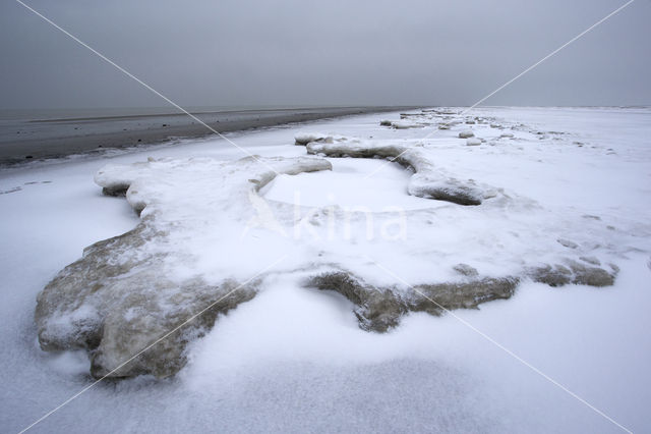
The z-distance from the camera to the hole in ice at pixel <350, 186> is 156.6 inches.
